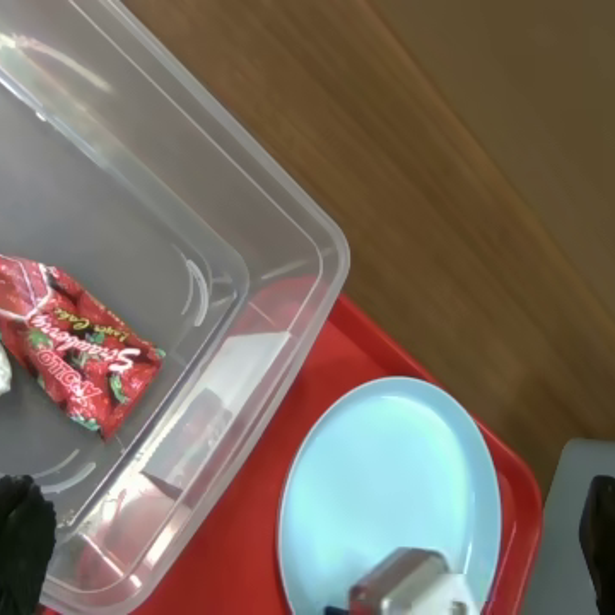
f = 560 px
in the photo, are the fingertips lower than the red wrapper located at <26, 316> Yes
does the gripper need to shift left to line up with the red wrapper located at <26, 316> Yes
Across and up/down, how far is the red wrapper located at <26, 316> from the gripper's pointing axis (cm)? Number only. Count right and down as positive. [-13.7, 4.6]
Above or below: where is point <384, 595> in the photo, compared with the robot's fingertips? Below
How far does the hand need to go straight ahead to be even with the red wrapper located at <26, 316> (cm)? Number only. 16.2
